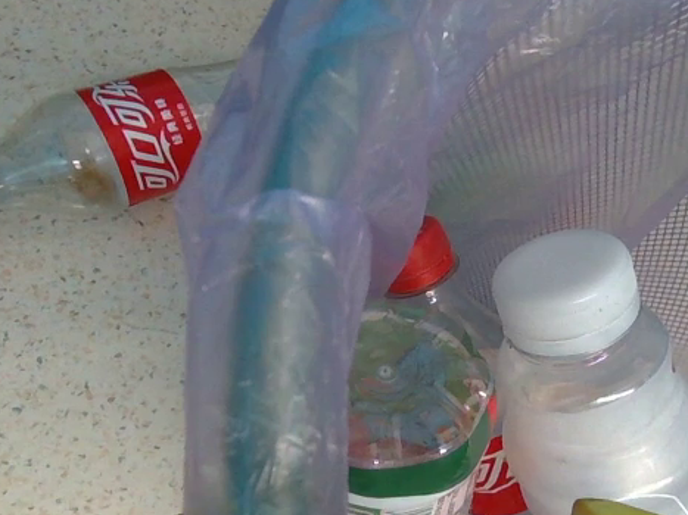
### Which should a helper touch first if told to work through the objects from left to right in this photo, the white-capped bottle at (606, 423) or the red-capped bottle at (117, 141)?
The red-capped bottle.

### Someone says the translucent pale-purple plastic bag liner is nearer to the camera than the red-capped bottle at (117, 141). Are they right?
Yes.

### Would cropping away the left half of the photo leave the white cap at (566, 296) in it?
Yes.

### For the red-capped bottle at (117, 141) and the white-capped bottle at (606, 423) to be equally far from the camera by moving only the white-capped bottle at (606, 423), should the white-capped bottle at (606, 423) go away from the camera or toward the camera?
Away from the camera.

### If you listed the objects in the order a Hebrew reader scans a line, which comes last, the translucent pale-purple plastic bag liner or the red-capped bottle at (117, 141)?
The red-capped bottle.

### When adding a border on one side to centre the translucent pale-purple plastic bag liner, which side gets the border, right or left?
Right.

